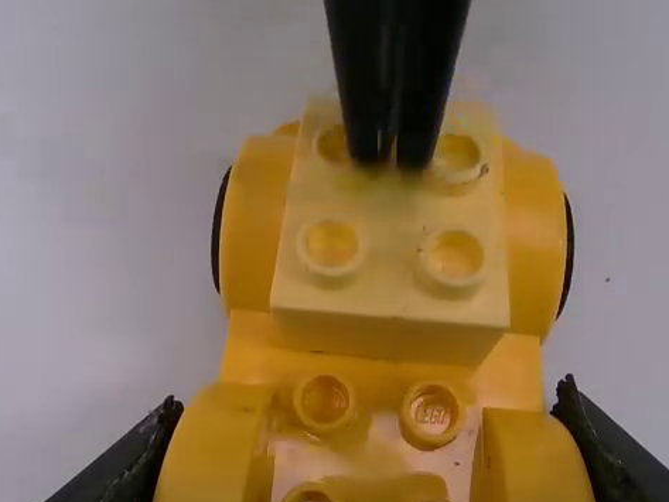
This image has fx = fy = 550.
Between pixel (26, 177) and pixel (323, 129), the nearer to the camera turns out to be pixel (323, 129).
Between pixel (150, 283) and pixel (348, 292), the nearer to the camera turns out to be pixel (348, 292).
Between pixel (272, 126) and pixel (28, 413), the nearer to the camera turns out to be pixel (28, 413).
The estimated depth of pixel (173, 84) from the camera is 143 mm.
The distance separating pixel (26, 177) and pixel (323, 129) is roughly 88 mm.
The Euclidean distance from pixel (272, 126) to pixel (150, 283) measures 48 mm.
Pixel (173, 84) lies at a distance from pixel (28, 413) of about 85 mm.
